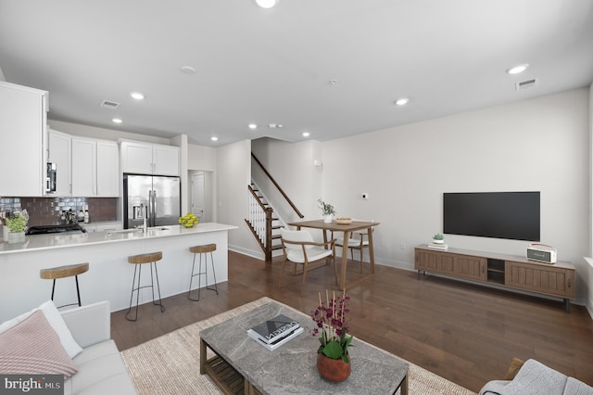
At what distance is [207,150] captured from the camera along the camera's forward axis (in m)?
6.70

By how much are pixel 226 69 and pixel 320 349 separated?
2646 millimetres

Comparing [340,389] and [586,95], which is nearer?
[340,389]

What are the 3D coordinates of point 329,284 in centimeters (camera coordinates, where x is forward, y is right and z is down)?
(402, 52, 137)

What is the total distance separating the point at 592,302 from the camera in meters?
2.91

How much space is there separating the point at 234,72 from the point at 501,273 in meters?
4.56

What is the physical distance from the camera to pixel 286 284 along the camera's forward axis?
4.02 metres

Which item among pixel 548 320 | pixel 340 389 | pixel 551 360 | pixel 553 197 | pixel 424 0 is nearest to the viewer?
pixel 340 389

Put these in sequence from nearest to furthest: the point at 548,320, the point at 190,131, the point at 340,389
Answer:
1. the point at 340,389
2. the point at 548,320
3. the point at 190,131

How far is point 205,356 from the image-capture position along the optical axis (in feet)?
6.22

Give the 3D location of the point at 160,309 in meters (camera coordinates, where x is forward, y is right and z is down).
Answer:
(3.18, -1.70, 1.40)

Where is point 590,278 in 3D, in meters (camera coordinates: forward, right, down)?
(3.02, 3.50, 0.97)

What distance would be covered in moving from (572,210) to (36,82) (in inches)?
267

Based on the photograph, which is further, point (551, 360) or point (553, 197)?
point (553, 197)

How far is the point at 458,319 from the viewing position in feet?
9.50

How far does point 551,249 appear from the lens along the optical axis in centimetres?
324

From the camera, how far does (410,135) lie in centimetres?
472

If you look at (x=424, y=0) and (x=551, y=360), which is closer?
(x=424, y=0)

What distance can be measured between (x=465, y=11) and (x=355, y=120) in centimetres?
260

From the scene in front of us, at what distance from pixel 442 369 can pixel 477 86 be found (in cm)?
312

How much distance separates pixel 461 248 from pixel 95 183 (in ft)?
21.5

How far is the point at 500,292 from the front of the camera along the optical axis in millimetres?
3686

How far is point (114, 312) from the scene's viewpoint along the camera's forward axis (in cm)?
310
